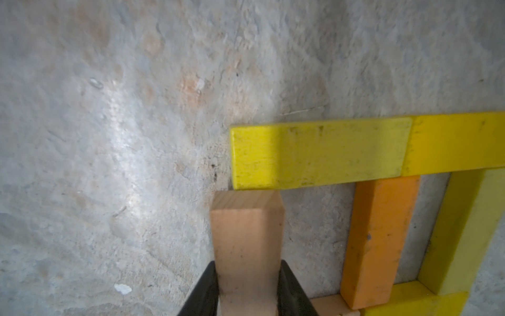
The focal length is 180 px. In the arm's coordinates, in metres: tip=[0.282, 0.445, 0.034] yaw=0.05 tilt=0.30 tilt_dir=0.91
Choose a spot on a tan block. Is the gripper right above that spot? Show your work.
Tan block: at (246, 235)
Where the gripper would land: (245, 268)
Error right in the image ≈ -0.003 m
Error up in the image ≈ 0.026 m
Image right, in the arm's axes = (cos(yaw), sin(yaw)) = (cos(0.05), sin(0.05)) = (0.999, 0.050)
Image up, in the arm's axes = (-sin(yaw), cos(yaw)) = (-0.050, 0.999)
Move = error right · image right + error up · image up = -0.003 · (0.999, 0.050) + 0.026 · (-0.050, 0.999) = (-0.004, 0.026) m
Target = tip + move = (0.282, 0.445) + (-0.004, 0.026) = (0.278, 0.471) m
Distance to move = √((-0.004)² + 0.026²) = 0.026 m
Lined up (within 0.02 m)? 0.026 ≥ 0.02, so no
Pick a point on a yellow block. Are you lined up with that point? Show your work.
Yellow block: at (317, 152)
Where the gripper would land: (245, 268)
Error right in the image ≈ 0.035 m
Error up in the image ≈ 0.057 m
Image right, in the arm's axes = (cos(yaw), sin(yaw)) = (cos(0.05), sin(0.05)) = (0.999, 0.050)
Image up, in the arm's axes = (-sin(yaw), cos(yaw)) = (-0.050, 0.999)
Move = error right · image right + error up · image up = 0.035 · (0.999, 0.050) + 0.057 · (-0.050, 0.999) = (0.032, 0.059) m
Target = tip + move = (0.282, 0.445) + (0.032, 0.059) = (0.314, 0.504) m
Distance to move = √(0.032² + 0.059²) = 0.067 m
Lined up (within 0.02 m)? 0.067 ≥ 0.02, so no
